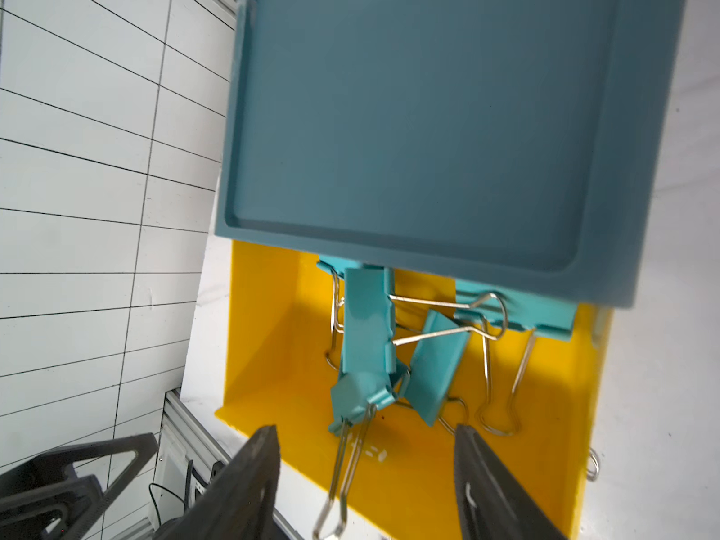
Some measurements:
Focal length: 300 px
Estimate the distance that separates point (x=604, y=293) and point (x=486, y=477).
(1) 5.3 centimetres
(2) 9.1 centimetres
1
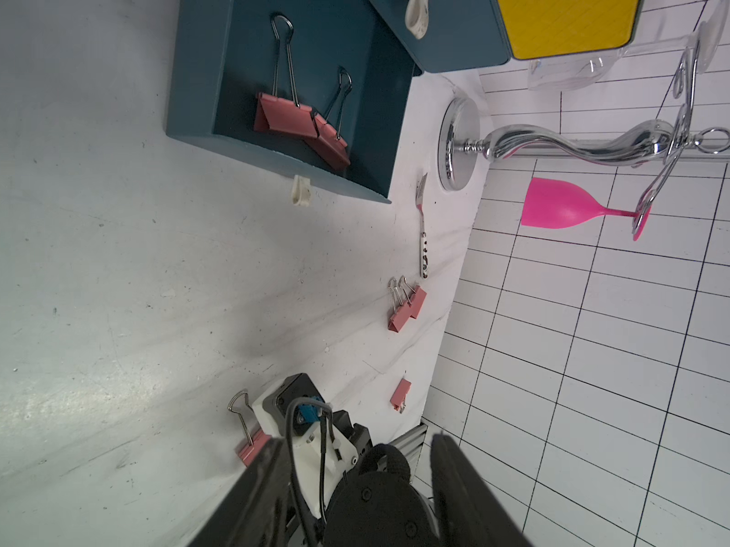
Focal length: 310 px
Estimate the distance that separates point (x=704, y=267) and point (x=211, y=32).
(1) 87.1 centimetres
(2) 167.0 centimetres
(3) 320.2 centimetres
1
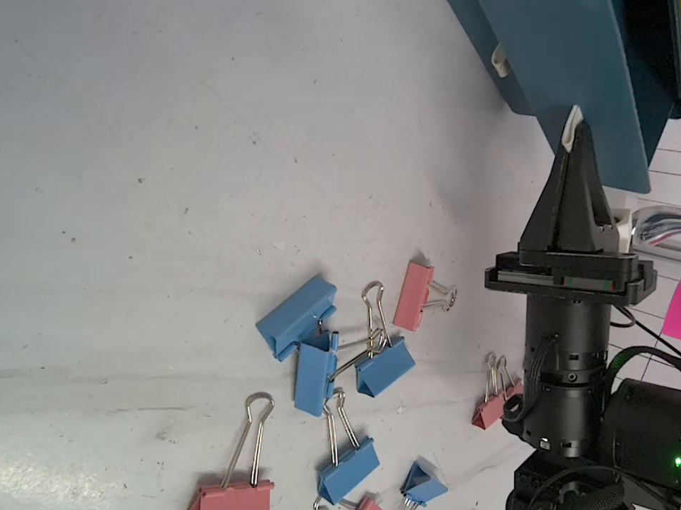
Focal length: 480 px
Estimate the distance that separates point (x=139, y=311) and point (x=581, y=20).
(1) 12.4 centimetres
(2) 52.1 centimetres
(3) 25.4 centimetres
3
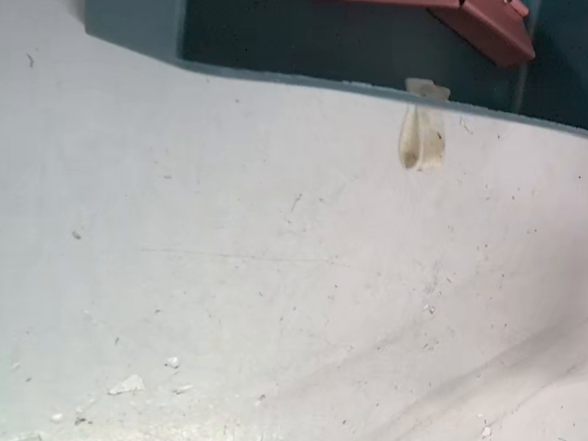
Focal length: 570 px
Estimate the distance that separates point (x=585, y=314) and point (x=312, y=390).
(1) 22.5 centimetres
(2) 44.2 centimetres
1
